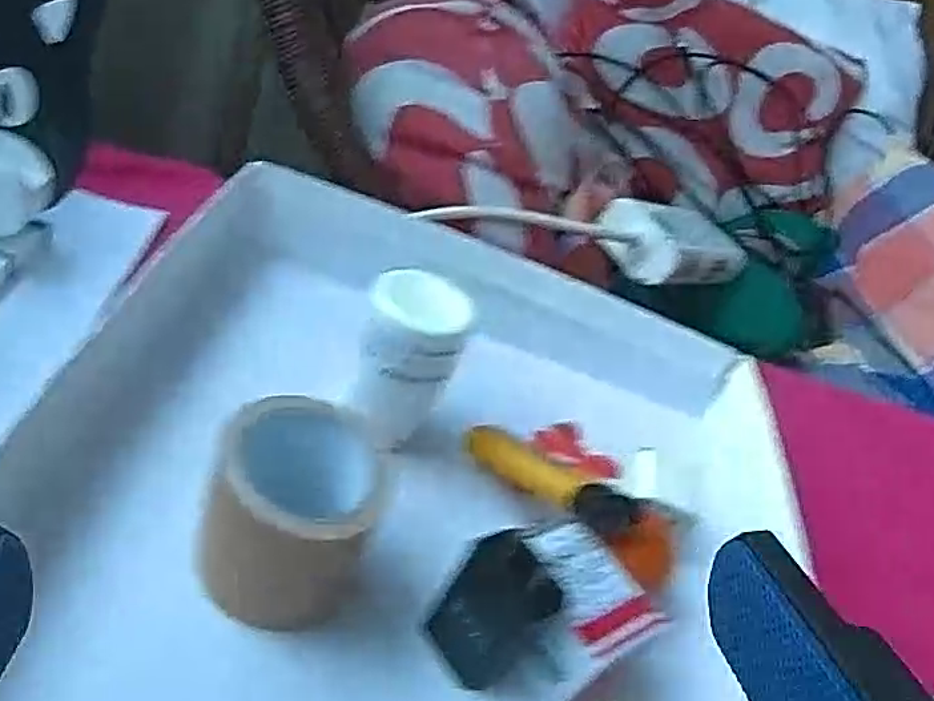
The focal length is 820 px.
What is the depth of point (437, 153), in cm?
44.1
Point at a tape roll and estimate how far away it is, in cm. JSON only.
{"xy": [294, 504], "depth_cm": 21.9}
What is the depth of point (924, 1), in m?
0.832
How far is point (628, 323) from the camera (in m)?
0.367
